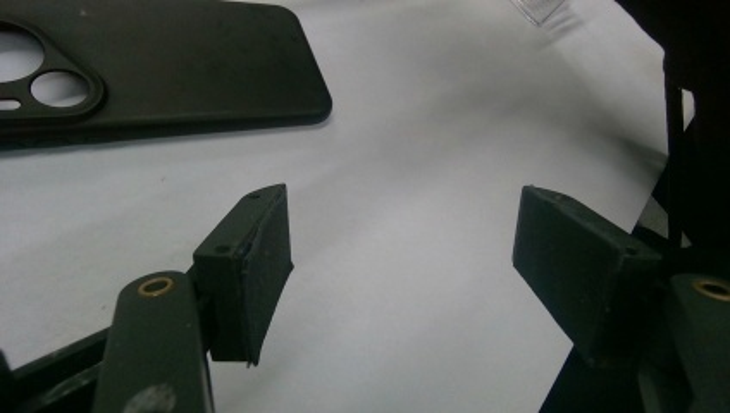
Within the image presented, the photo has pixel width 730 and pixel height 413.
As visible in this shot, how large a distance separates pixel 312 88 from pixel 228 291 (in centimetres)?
14.8

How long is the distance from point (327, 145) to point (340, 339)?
97 millimetres

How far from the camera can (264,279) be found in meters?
0.081

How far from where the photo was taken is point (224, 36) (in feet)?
0.611

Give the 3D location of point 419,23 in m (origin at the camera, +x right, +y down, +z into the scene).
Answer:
(0.040, -0.136, 0.276)

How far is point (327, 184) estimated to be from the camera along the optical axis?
185mm

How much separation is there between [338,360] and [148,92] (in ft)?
0.452

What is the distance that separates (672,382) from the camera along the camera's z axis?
0.202 feet

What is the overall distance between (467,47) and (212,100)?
20.5cm

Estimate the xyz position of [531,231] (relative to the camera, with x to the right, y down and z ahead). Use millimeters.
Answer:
(45, 7, 101)

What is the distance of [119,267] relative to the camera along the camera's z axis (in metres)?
0.135

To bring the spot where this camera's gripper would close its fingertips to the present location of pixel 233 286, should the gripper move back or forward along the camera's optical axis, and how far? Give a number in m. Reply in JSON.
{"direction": "back", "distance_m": 0.043}

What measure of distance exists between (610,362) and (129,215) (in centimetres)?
15.9

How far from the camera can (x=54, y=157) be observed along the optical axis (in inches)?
5.58

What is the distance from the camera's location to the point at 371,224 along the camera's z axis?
0.609 feet

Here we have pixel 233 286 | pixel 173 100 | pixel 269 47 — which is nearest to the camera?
pixel 233 286

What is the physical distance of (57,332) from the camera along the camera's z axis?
0.120 meters

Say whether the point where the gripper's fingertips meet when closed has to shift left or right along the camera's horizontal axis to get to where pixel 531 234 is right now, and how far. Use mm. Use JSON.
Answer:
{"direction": "right", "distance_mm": 35}

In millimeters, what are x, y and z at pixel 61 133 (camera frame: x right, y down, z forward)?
(-114, -28, 139)

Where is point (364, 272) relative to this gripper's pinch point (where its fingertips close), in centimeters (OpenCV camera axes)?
(-1.0, 2.9, 6.1)

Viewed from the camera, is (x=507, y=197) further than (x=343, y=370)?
Yes

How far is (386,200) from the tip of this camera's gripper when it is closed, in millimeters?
84

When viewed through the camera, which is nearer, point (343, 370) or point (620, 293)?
point (620, 293)

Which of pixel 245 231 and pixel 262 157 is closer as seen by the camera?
pixel 245 231

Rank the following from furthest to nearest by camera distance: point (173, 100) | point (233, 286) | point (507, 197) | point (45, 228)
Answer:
point (507, 197)
point (173, 100)
point (45, 228)
point (233, 286)

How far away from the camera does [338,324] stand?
6.23 inches

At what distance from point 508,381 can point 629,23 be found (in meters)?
0.473
